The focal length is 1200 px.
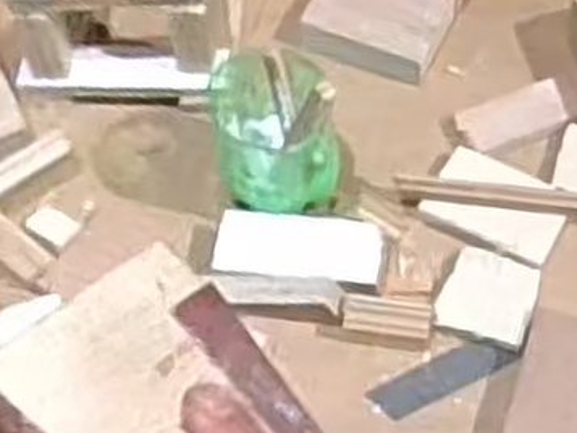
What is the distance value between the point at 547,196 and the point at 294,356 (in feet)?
0.48

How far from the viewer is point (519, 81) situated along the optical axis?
0.63 metres

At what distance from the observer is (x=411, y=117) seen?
0.64 m

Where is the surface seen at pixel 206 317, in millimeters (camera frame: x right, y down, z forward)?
(-25, 31, 371)

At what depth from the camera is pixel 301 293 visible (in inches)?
21.78

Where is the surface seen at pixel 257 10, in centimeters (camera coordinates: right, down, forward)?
(-1.6, -11.4, 67.2)

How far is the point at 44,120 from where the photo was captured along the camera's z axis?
634 millimetres

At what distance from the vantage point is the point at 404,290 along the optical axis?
0.57 m

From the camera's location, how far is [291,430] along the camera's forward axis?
364mm

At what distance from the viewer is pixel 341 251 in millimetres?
559

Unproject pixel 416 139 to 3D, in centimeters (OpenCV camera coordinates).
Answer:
(6.8, -4.1, 63.1)

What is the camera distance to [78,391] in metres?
0.34

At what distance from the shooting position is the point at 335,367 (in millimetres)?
562
